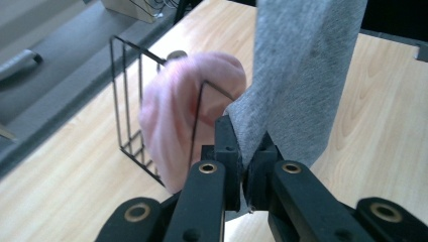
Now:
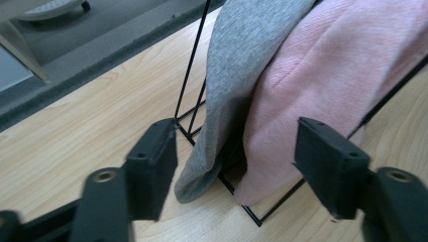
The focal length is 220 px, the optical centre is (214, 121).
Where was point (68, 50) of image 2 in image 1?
[29, 105]
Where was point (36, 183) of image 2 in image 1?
[26, 221]
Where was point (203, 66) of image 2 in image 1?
[138, 103]
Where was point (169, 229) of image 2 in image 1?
hidden
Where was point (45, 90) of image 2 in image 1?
[15, 148]
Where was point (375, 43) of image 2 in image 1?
[167, 100]
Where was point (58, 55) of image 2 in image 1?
[20, 112]
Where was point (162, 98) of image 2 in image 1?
[110, 135]
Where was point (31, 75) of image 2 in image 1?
out of view
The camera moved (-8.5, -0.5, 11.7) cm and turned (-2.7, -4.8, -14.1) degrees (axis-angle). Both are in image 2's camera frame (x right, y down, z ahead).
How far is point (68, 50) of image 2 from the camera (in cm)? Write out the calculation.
Same point in image 1: (29, 105)
Lens distortion: small
Without the rotation = (29, 105) rotated by (2.7, 4.8, 14.1) degrees = (67, 56)
Shift in y = 56 - 50 = 6 px, too small to triangulate
Depth ≈ 126.4 cm
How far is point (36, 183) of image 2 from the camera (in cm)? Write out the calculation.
Same point in image 1: (26, 221)
Lens distortion: small
Without the rotation = (26, 221) rotated by (2.7, 4.8, 14.1) degrees = (43, 160)
Shift in y = 160 - 183 = -23 px
Pixels from centre = 160 - 121 = 39 px
Depth = (focal length * move down - pixels from centre * move ahead) / shift = (220 * (-0.5) - 39 * 11.7) / (-23) = (-110 - 456.3) / (-23) = -566.3 / (-23) = 24.6 cm
